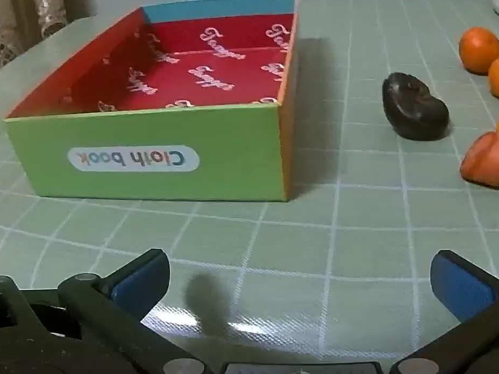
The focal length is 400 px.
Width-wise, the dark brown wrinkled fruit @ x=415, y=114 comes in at 5.5 cm.
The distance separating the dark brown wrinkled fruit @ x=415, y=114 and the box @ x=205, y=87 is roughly 18.2 cm.
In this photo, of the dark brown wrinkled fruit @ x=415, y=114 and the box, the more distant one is the box.
